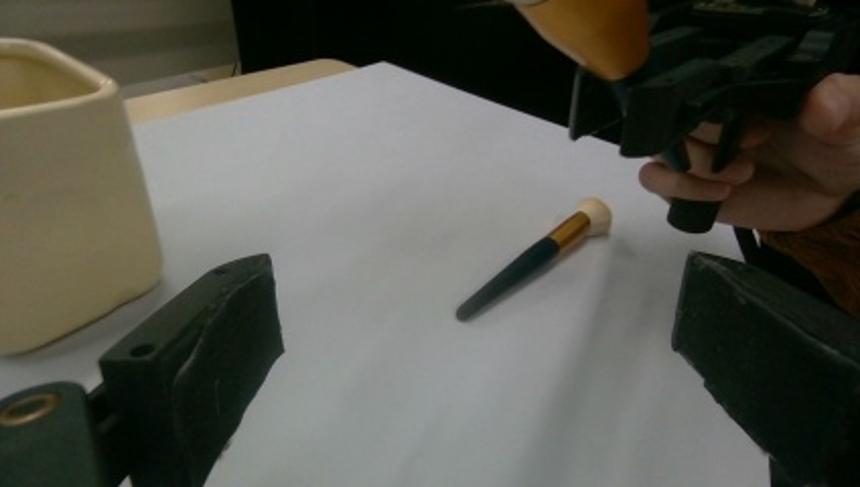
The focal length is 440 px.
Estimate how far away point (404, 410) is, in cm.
20.7
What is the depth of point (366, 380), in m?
0.216
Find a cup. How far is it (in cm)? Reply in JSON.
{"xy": [80, 236], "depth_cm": 18.5}
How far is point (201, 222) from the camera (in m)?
0.289
